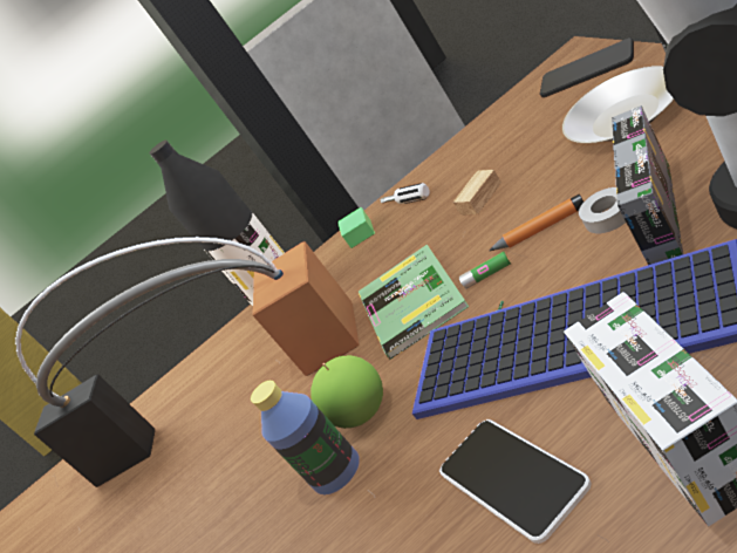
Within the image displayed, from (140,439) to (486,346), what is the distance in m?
0.540

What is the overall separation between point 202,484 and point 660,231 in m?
0.629

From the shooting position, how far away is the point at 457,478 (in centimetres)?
79.7

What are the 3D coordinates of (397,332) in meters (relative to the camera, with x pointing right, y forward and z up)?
(0.037, 1.034, -0.070)

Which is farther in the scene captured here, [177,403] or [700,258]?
[177,403]

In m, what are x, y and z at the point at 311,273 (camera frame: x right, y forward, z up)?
(-0.073, 1.056, 0.004)

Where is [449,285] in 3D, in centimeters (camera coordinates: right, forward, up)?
(10.3, 104.8, -1.1)

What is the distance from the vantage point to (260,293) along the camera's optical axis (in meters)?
1.069

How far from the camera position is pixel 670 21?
0.731 meters

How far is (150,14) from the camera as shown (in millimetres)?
2314

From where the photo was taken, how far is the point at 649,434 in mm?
597

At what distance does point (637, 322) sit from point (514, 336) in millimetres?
218

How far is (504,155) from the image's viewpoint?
4.094ft

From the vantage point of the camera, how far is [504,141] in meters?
1.282

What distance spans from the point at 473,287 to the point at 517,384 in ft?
0.718

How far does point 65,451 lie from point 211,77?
1.331m

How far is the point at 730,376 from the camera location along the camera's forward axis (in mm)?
717

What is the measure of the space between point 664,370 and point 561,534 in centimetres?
17.1

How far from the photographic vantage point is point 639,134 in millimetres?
910
